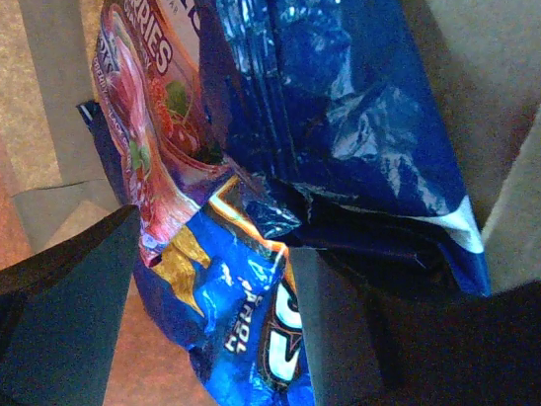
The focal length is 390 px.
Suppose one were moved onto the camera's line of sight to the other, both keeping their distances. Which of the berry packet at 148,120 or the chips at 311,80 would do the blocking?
the chips
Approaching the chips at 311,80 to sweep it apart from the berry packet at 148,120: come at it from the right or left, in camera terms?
left
